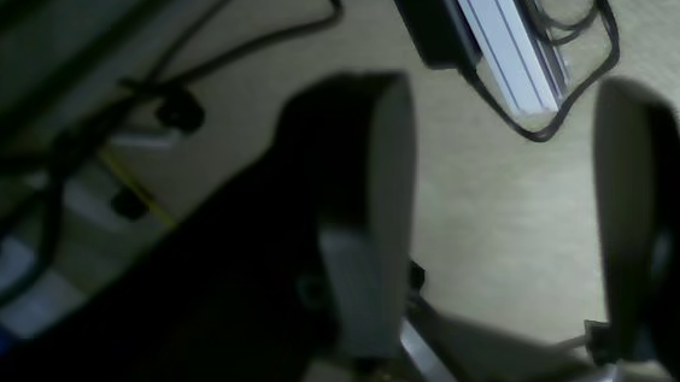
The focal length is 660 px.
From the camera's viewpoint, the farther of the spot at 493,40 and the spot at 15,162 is the spot at 493,40.
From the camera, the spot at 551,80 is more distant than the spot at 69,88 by 31.6cm.
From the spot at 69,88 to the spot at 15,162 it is 3.5cm.
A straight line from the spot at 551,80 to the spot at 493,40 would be 7.2cm long.
